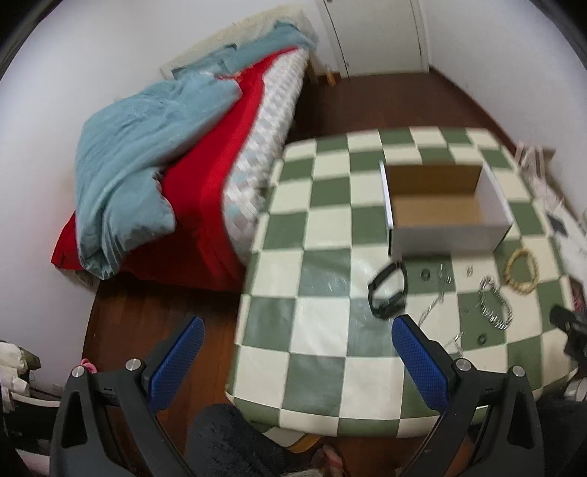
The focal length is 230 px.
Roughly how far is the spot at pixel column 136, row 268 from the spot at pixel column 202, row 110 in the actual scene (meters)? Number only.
0.596
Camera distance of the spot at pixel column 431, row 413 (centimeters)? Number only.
16.8
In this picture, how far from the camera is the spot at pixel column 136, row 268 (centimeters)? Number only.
68.0
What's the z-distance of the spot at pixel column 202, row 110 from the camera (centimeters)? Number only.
64.2
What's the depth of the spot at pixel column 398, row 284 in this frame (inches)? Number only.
10.8
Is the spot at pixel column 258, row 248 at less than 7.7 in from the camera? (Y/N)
N
